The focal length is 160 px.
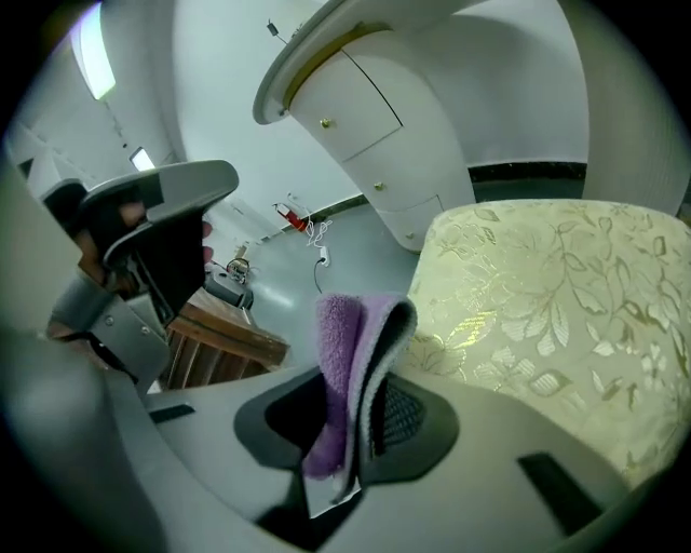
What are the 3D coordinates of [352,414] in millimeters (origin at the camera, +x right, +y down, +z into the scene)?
(3, 75, 76)

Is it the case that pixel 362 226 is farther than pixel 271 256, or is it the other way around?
pixel 271 256

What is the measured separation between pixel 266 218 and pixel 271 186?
1037mm

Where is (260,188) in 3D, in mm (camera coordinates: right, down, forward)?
(-1046, -1117, 1702)

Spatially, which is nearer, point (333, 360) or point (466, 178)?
point (333, 360)

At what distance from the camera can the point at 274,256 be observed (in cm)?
221.6

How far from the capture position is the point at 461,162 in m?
0.372

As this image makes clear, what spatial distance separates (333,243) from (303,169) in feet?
2.236

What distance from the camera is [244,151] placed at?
1.190 meters

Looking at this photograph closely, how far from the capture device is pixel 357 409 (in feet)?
0.253

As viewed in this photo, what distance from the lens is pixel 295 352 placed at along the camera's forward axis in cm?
89.8

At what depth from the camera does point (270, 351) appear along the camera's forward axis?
872 millimetres

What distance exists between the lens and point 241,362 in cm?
90.7

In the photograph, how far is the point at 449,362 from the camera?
8.8cm

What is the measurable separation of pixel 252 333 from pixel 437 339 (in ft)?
3.109

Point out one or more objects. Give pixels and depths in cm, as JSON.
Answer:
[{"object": "cloth", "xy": [339, 367], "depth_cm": 8.1}]

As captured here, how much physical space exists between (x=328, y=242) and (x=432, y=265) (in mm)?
1239
